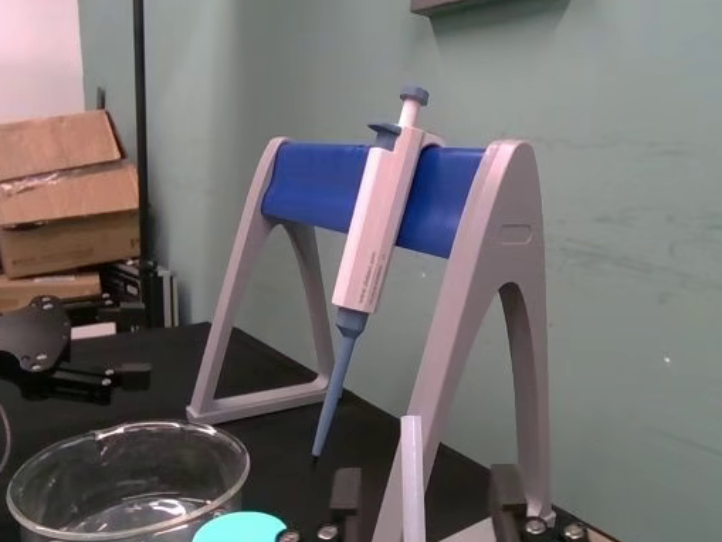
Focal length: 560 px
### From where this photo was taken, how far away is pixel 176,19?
The range from the camera to pixel 176,19 is 1.63 meters.

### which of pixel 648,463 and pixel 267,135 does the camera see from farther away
Comparing how far pixel 648,463 and pixel 267,135 are from the camera, the farther is pixel 267,135.

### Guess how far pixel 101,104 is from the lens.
The camera depth at pixel 101,104 is 2.34 meters.

